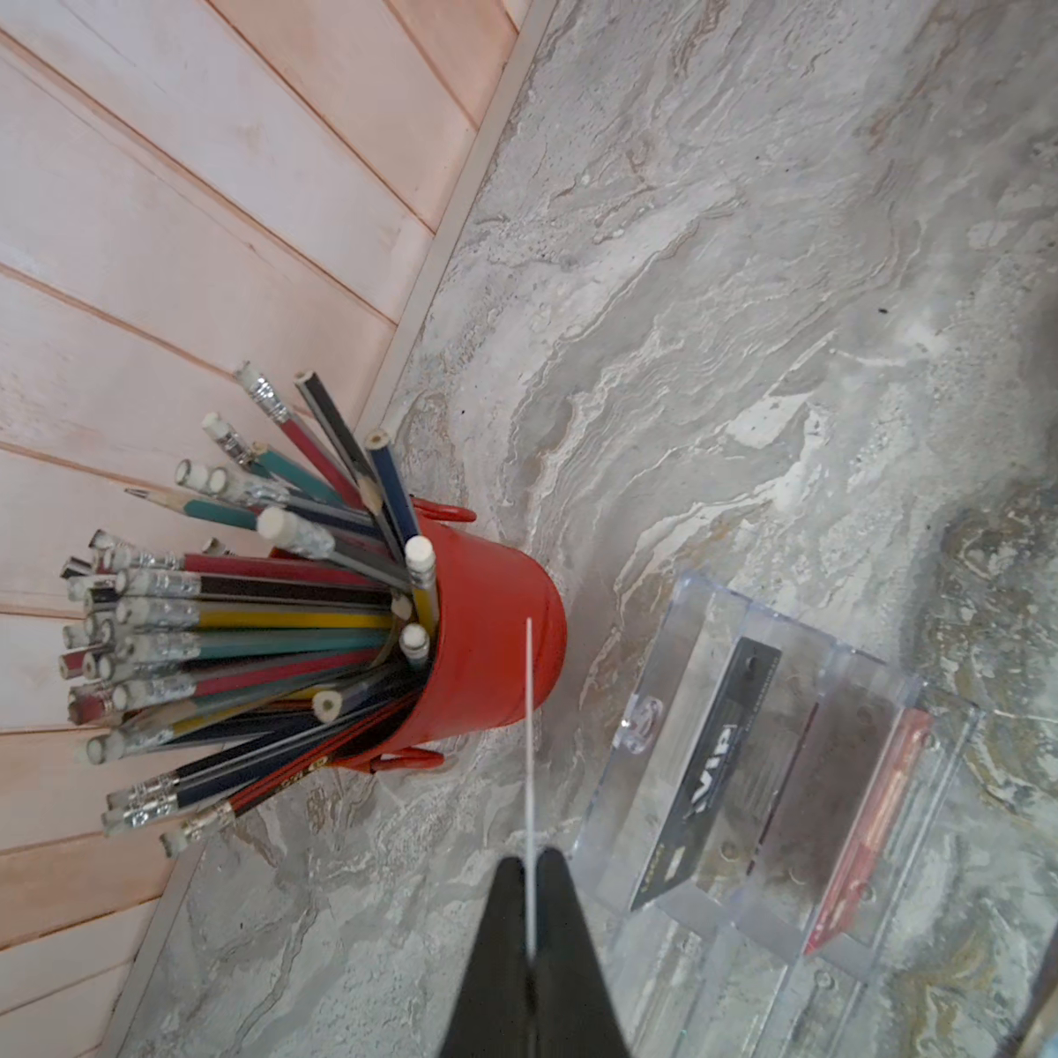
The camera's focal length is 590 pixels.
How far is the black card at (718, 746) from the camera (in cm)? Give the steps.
True size ≈ 8.5 cm
Edge pixels: (658, 896), (761, 643)
Size in the image = √((761 − 658)² + (896 − 643)²) = 273 px
Distance from the camera = focal length × true size / size in the image = 590 × 8.5 / 273 = 18.4 cm
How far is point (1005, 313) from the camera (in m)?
0.24
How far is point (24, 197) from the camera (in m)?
0.25
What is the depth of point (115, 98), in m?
0.26
